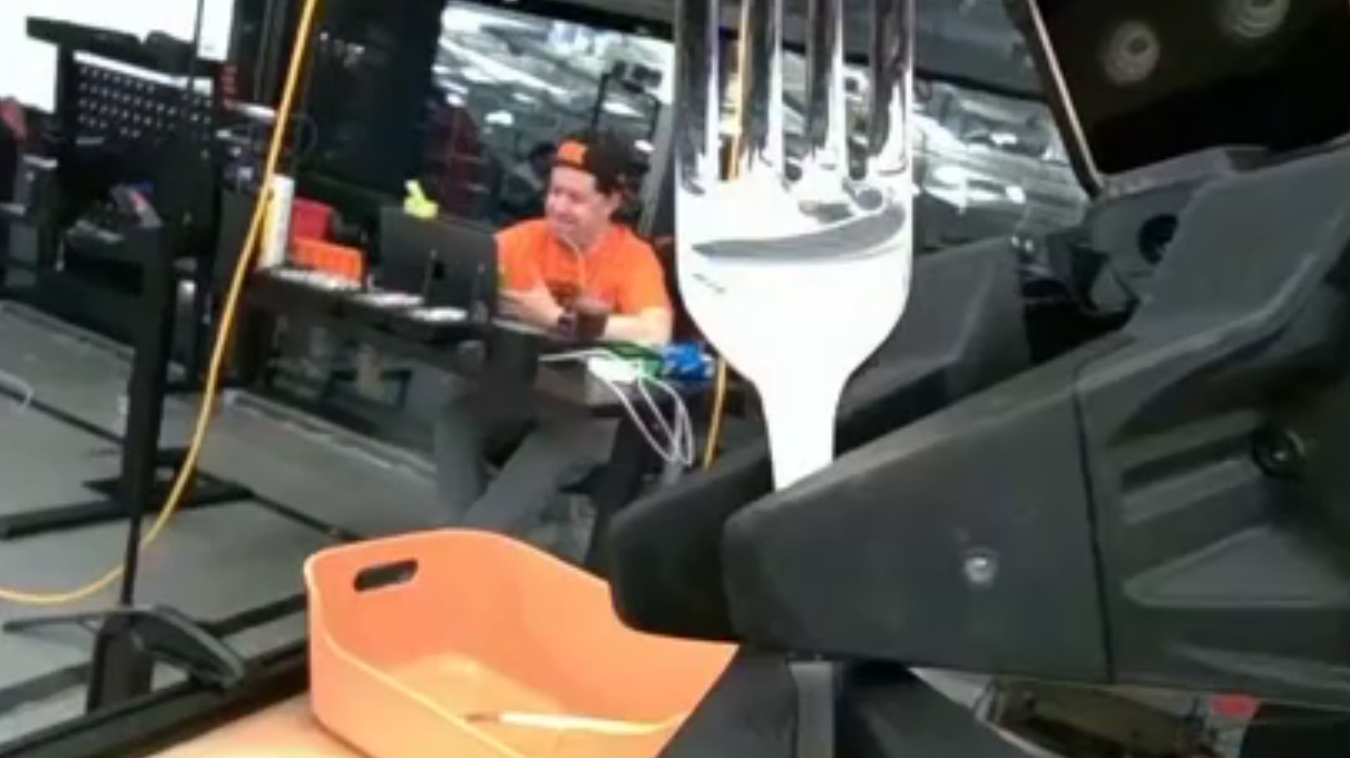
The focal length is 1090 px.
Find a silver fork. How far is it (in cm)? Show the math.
Location: (793, 242)
Opposite edges: (676, 186), (910, 186)
Apparent size = 910 − 676 = 234 px
Physical size ≈ 2.5 cm
Distance = focal length × physical size ÷ apparent size = 1090 × 2.5 ÷ 234 = 11.6 cm
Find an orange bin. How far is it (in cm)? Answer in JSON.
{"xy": [486, 682], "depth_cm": 61.1}
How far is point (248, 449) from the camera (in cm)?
354.2
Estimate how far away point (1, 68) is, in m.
4.029
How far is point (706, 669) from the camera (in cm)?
56.3
